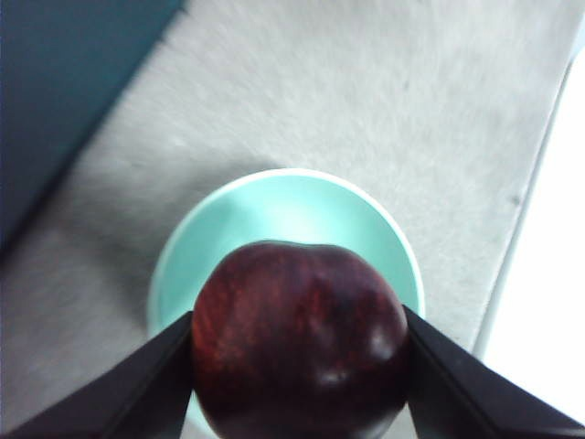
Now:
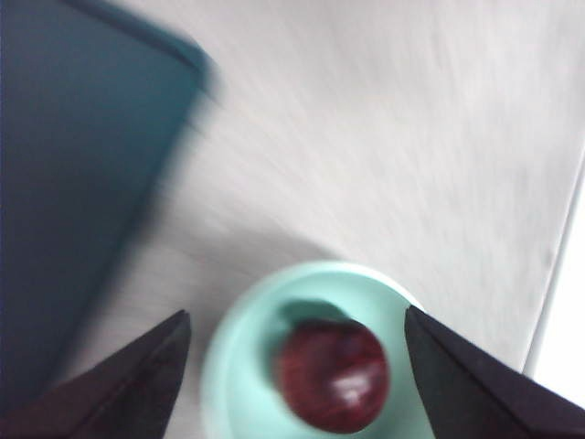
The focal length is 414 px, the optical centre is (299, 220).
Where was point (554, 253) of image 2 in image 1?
[521, 198]
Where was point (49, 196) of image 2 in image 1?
out of view
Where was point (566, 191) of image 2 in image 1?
[535, 139]
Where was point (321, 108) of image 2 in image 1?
[299, 33]
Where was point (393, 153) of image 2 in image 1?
[370, 86]
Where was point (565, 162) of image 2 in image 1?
[536, 111]
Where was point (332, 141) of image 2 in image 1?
[308, 67]
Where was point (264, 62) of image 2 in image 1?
out of view
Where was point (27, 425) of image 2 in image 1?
on the gripper
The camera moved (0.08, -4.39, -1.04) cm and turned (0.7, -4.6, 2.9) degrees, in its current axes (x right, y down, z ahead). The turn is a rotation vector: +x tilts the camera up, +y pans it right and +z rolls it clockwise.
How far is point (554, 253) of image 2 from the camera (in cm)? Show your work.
Same point in image 1: (521, 198)
Lens distortion: small
Without the rotation = (521, 198) rotated by (-0.7, 4.6, -2.9) degrees = (564, 190)
Parallax in y = 190 - 253 = -63 px
Pixels from centre = 190 - 220 = -30 px
Depth = (focal length · move down - pixels from centre · move ahead) / parallax = (414 · (-4.39) - (-30) · (-1.04)) / (-63) = (-1817.46 - 31.2) / (-63) = -1848.66 / (-63) = 29.3 cm
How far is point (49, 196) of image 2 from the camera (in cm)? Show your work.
Same point in image 1: out of view, so can't triangulate
Depth ≈ 25.4 cm
